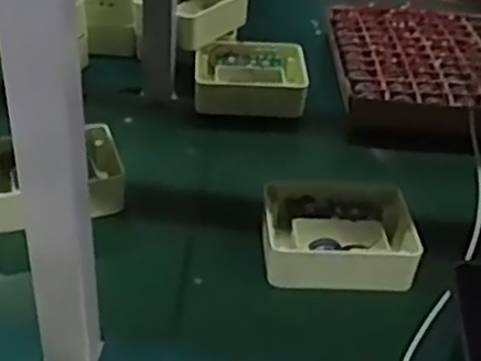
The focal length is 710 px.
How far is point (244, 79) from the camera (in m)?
0.917
